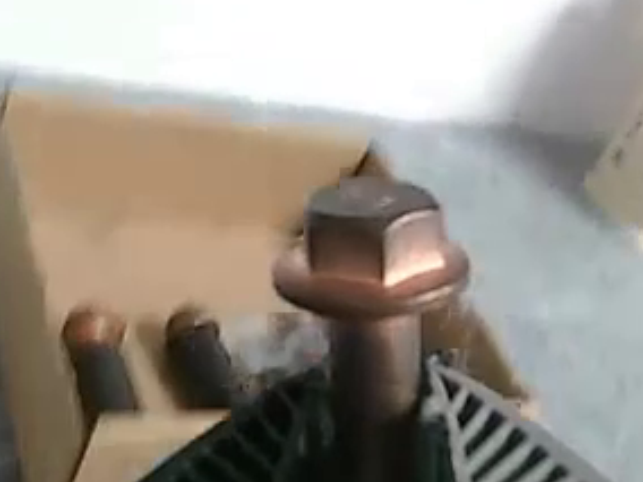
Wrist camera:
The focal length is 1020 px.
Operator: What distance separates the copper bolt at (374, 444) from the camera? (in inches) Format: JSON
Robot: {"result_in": 4.6}
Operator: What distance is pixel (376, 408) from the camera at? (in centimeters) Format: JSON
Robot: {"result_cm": 11.6}
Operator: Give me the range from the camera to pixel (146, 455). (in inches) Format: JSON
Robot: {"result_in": 11.0}
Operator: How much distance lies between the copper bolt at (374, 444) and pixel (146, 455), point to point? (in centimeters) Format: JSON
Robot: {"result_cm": 17.6}
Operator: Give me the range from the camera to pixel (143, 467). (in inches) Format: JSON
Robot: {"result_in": 11.1}
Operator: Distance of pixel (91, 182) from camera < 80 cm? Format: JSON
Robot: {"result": true}
